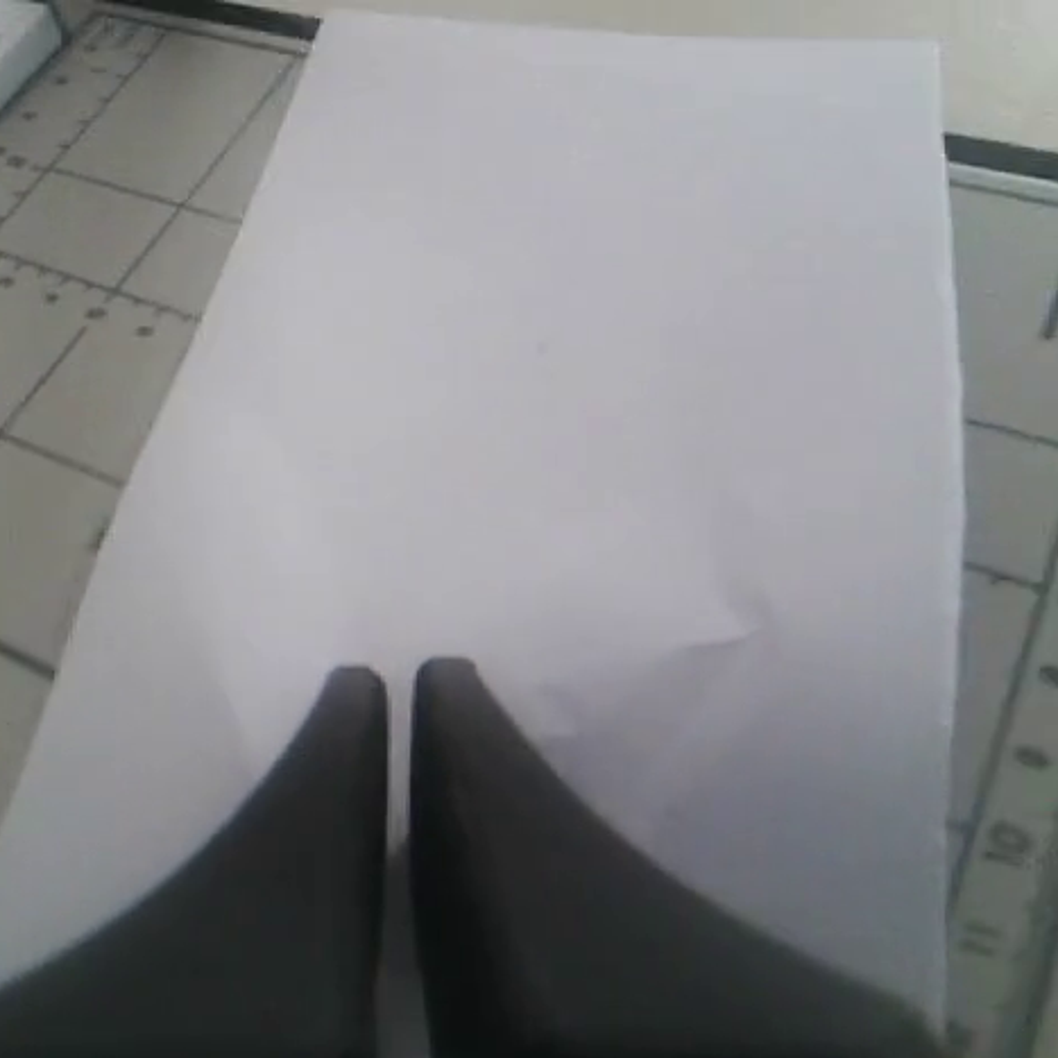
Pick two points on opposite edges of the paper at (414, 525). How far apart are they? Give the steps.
Real span: about 10.7 cm
Endpoints: (119, 513), (959, 549)
Apparent span = sqrt((959 - 119)^2 + (549 - 513)^2) = 841 px
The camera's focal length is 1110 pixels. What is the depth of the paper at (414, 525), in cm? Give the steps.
Depth = focal length * real span / apparent span = 1110 * 10.7 / 841 = 14.1 cm
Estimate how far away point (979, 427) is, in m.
0.140
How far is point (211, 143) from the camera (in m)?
0.196
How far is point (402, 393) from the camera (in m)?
0.158
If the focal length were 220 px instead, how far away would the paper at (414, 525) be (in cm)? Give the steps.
Depth = focal length * real span / apparent span = 220 * 10.7 / 841 = 2.8 cm
